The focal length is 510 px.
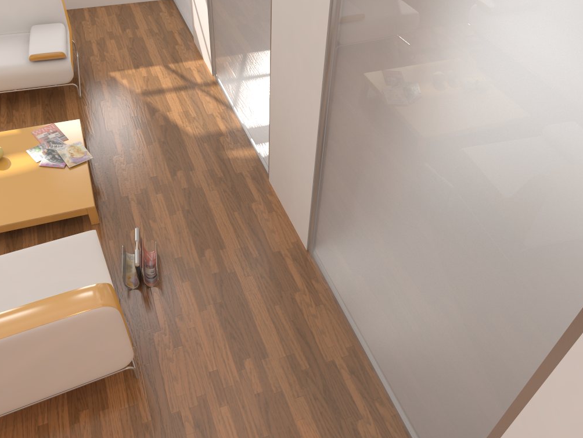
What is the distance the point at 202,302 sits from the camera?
288cm

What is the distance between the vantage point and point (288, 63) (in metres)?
2.75

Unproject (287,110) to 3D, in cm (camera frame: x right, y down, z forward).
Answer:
(-2, -62, 293)

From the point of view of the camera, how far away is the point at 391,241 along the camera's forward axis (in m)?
2.13

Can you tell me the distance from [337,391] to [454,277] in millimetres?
1065

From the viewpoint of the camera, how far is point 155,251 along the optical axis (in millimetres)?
3104

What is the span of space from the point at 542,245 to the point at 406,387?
1204mm

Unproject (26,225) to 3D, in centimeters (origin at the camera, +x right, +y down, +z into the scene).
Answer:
(-159, 4, 309)

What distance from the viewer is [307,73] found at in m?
2.53

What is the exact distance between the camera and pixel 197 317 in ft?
9.20

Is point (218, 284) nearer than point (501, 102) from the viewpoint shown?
No

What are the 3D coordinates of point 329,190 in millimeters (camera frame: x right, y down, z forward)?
(196, -147, 2659)

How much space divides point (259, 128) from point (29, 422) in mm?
2251

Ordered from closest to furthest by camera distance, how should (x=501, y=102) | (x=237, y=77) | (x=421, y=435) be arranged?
1. (x=501, y=102)
2. (x=421, y=435)
3. (x=237, y=77)

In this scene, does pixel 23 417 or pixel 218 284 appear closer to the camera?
pixel 23 417

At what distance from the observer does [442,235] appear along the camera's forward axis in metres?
1.77

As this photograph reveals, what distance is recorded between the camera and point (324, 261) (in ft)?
9.80

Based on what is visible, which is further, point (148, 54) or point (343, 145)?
point (148, 54)

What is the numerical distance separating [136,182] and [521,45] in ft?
9.33

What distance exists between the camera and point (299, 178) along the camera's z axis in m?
3.00

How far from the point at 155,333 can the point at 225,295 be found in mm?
427

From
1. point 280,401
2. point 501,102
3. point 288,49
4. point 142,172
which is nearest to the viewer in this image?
point 501,102

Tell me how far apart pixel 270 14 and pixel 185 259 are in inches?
59.0
